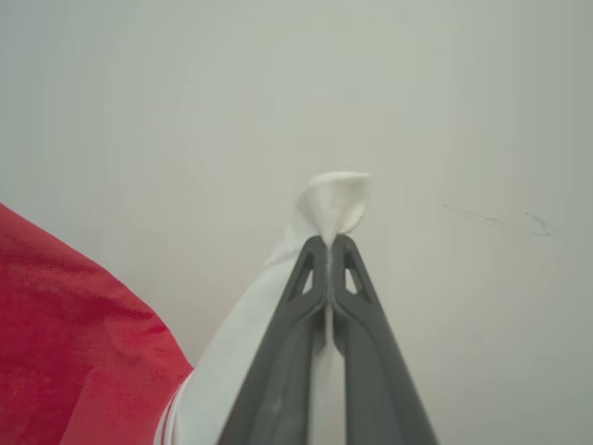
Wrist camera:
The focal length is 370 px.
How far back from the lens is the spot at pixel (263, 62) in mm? 419
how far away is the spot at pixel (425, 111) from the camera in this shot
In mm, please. 364
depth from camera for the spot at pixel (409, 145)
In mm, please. 374
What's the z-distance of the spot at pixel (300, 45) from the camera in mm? 405
